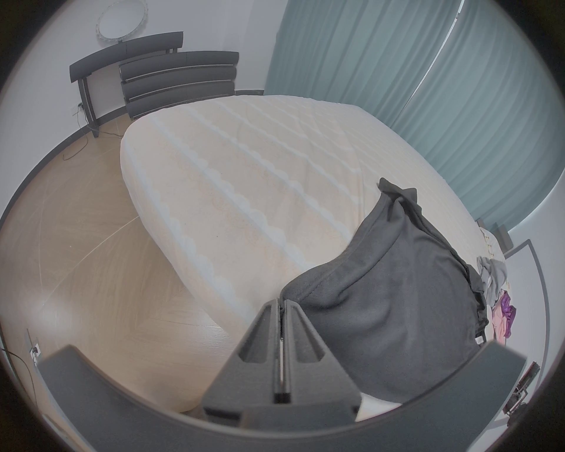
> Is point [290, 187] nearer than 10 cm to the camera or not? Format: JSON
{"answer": false}
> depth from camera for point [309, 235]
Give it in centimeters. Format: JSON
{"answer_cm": 17.7}
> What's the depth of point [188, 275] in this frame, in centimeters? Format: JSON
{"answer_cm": 13.9}
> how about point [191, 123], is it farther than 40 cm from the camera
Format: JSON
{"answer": false}
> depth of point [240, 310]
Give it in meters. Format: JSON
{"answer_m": 0.126}
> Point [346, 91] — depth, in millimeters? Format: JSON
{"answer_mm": 1125}
